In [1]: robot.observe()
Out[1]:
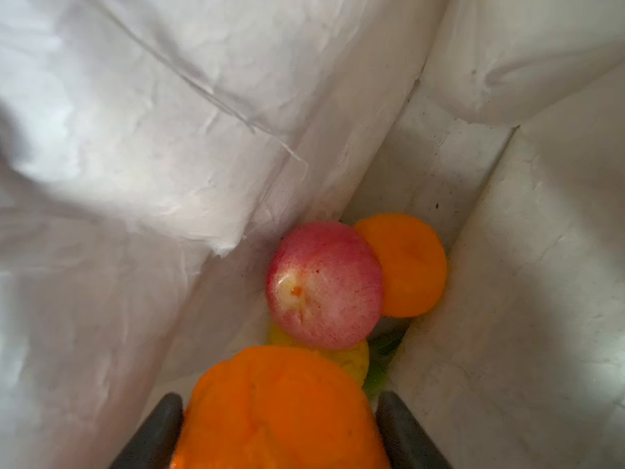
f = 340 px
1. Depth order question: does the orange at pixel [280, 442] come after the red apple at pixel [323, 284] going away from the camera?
nope
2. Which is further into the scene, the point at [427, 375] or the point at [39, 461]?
point at [427, 375]
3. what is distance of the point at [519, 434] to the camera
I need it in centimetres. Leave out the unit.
17.6
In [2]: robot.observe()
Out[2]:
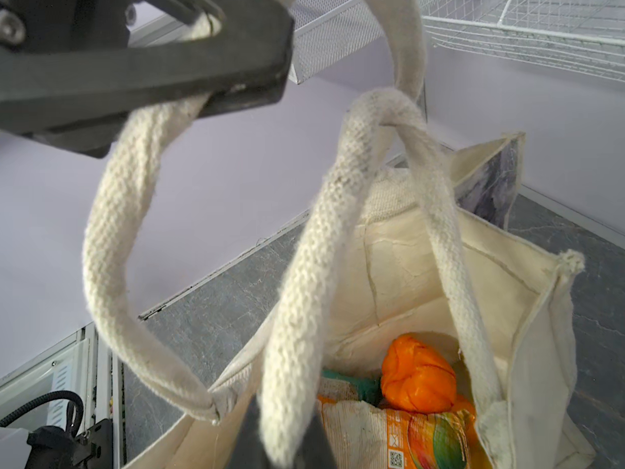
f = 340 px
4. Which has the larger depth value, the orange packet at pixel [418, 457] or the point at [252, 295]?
point at [252, 295]
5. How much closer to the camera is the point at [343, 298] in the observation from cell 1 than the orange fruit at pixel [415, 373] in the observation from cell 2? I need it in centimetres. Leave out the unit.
17.2
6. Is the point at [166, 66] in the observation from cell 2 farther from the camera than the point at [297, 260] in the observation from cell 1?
nope
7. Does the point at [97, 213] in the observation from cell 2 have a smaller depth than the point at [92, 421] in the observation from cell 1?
yep
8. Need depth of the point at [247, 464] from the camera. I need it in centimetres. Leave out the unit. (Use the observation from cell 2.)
6.8
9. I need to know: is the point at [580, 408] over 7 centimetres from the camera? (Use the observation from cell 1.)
yep
